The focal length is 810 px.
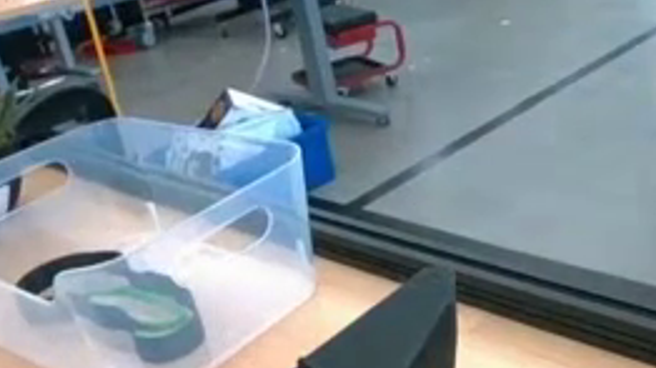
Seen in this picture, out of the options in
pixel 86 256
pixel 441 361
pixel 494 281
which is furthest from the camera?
pixel 86 256

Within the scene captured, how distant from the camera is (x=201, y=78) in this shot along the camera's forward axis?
373.3 cm

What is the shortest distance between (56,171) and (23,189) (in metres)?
0.027

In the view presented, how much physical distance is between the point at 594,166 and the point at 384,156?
0.755 m

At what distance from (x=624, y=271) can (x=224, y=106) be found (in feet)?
4.703

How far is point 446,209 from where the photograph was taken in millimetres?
2328

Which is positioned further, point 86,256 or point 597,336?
point 86,256

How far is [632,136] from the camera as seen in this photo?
249.6 cm

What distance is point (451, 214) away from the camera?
7.559 feet

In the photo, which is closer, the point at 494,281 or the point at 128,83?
the point at 494,281

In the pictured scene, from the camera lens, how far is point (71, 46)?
3.838m

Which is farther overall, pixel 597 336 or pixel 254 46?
pixel 254 46

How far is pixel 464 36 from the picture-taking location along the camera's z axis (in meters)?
3.963

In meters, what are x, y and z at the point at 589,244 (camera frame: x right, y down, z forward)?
(0.657, 0.152, 1.968)

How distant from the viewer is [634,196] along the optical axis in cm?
213.5

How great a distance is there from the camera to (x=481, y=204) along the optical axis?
2.308 m

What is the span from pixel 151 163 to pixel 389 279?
194 millimetres

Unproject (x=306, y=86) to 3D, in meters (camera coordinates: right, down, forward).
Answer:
(-0.073, -0.403, 3.397)

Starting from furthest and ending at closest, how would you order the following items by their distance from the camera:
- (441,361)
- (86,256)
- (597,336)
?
(86,256)
(597,336)
(441,361)

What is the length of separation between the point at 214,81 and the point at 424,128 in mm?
1116

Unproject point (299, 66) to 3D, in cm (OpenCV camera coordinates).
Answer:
(-11.2, -52.1, 365.1)

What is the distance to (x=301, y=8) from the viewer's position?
10.200 ft

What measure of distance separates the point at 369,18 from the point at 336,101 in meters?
0.461
